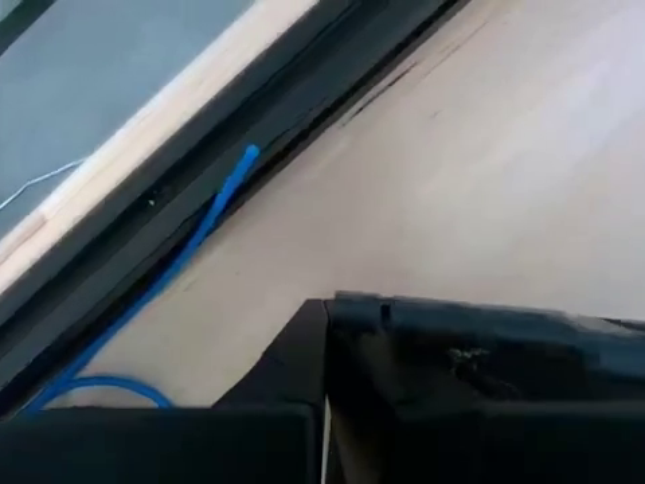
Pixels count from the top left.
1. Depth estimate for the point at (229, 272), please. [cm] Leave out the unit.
12.1
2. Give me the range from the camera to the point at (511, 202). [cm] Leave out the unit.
11.8
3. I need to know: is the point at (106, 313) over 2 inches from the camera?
Yes.
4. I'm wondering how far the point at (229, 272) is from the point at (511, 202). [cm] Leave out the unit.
7.8
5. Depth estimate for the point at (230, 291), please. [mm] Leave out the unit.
120
